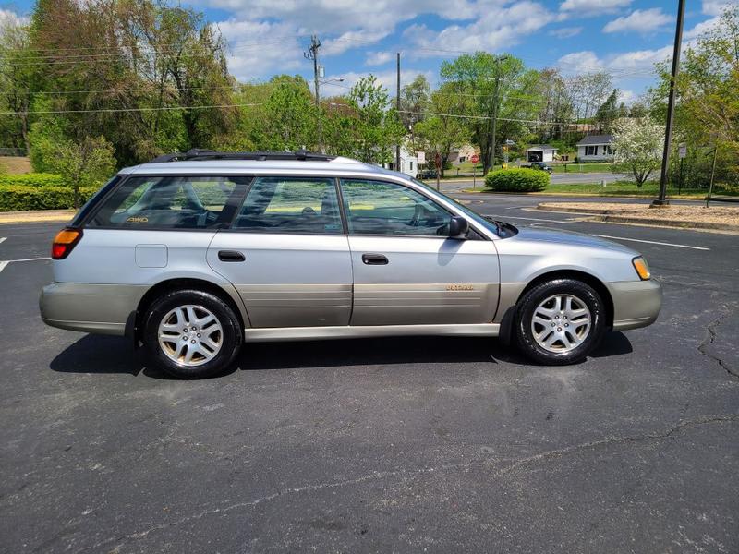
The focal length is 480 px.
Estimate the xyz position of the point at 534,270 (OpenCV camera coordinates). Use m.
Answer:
(1.32, -0.05, 3.83)

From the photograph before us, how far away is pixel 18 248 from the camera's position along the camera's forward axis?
441 inches

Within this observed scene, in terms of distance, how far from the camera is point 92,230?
12.0 ft

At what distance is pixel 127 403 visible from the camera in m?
3.41

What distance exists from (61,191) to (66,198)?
38 cm

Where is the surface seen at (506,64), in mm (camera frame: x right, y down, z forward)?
(19243, -29868, 66938)

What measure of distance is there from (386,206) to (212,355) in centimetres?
183

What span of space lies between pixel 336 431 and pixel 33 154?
43.3 metres

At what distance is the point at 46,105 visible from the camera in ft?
106

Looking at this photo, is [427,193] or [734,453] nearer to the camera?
[734,453]

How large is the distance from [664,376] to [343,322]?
8.42ft

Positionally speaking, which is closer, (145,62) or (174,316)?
(174,316)

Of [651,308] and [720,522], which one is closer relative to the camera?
[720,522]

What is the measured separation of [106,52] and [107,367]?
30.9 m

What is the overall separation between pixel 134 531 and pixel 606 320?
364 cm

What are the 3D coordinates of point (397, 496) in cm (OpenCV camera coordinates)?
(14, 110, 240)

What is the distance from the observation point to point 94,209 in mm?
3684

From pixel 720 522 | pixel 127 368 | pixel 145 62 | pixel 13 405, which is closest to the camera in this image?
pixel 720 522

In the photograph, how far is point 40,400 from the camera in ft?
11.5

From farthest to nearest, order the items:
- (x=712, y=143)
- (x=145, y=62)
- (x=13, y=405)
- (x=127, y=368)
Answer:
1. (x=145, y=62)
2. (x=712, y=143)
3. (x=127, y=368)
4. (x=13, y=405)

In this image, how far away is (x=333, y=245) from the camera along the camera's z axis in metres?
3.72

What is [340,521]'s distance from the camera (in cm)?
224

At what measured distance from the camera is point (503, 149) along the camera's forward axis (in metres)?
70.2
